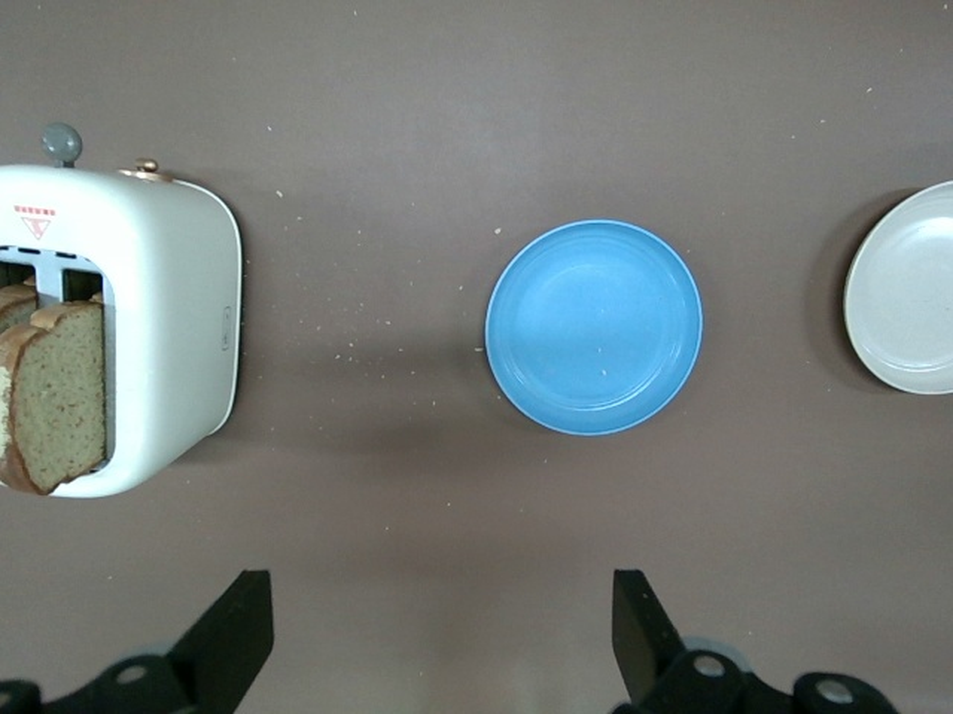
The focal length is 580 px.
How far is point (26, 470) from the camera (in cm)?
32.1
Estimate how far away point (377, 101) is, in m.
0.497
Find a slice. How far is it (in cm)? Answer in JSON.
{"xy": [51, 356], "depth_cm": 33.0}
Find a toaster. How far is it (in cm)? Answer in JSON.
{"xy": [140, 237], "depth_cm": 36.7}
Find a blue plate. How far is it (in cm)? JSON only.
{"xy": [593, 316], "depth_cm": 54.2}
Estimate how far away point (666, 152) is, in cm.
51.7
